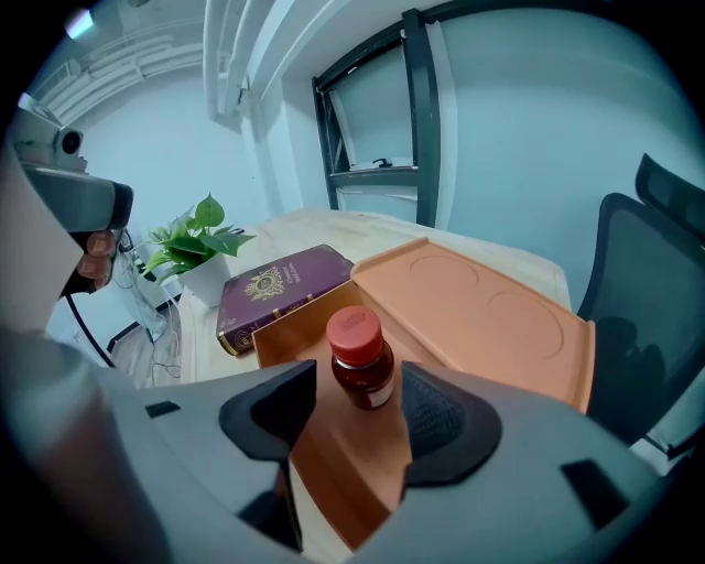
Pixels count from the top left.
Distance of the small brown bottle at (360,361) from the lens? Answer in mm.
I'd estimate 85 millimetres.
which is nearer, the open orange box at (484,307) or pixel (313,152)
It looks like the open orange box at (484,307) is nearer.
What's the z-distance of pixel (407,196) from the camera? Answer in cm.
Roughly 89.5 centimetres from the viewpoint.
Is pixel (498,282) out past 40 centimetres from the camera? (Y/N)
N.
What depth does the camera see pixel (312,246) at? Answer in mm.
Roughly 486 millimetres from the viewpoint.
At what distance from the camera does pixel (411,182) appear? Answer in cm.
Pixel (411,182) sits about 78.1 centimetres away.
